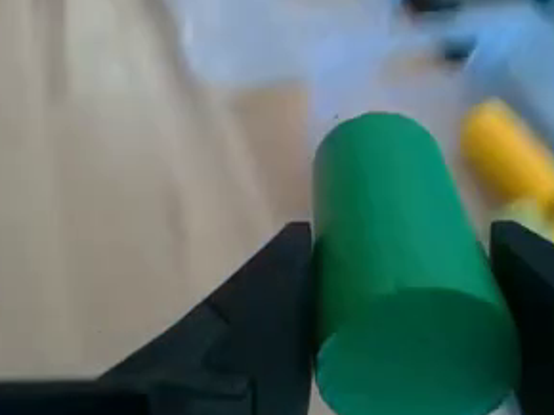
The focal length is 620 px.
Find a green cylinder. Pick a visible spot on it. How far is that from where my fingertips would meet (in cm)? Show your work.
Where the fingertips would meet: pixel (397, 261), depth ~ 10.9 cm
Green cylinder: pixel (400, 282), depth ~ 7.9 cm
Forward = object depth - fingertip depth = 7.9 - 10.9 = -3.0 cm
Right of the fingertips ~ -0.3 cm
Down from the fingertips ~ -0.2 cm
Total distance = sqrt(forward**2 + right**2 + down**2) = sqrt((-3.0)**2 + (-0.3)**2 + (-0.2)**2) = 3.0 cm
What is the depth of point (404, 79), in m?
0.310
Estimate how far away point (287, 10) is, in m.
0.410
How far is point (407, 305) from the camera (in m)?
0.079
